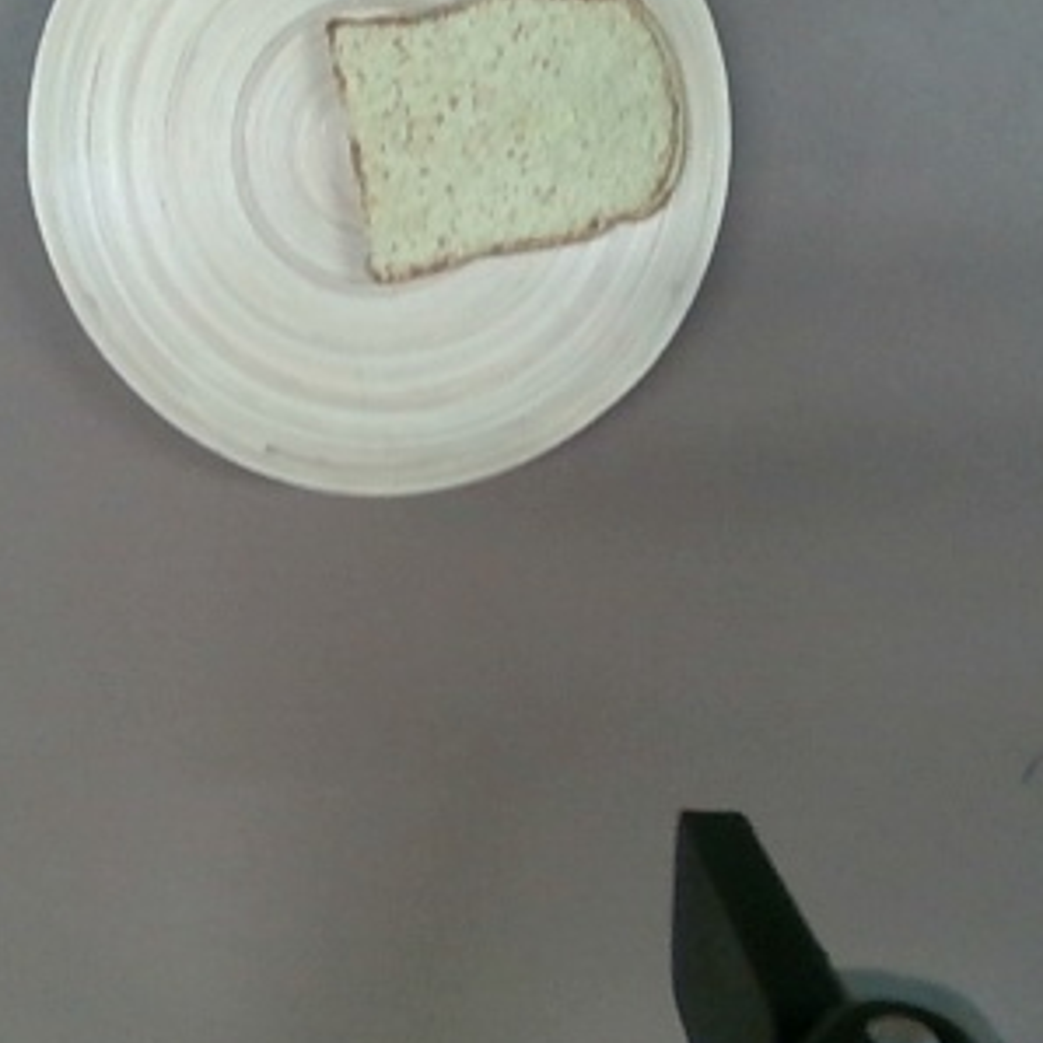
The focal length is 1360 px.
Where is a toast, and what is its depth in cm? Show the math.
Position in the image: (505, 131)
Edge pixels: (351, 154), (681, 91)
Apparent size = √((681 - 351)² + (154 - 91)²) = 336 px
True size ≈ 14.5 cm
Distance = focal length · true size / apparent size = 1360 · 14.5 / 336 = 58.7 cm
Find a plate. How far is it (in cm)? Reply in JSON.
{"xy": [180, 190], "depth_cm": 61.0}
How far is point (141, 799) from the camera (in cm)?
67.5
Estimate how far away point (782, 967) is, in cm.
11.6
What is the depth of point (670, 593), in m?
0.665
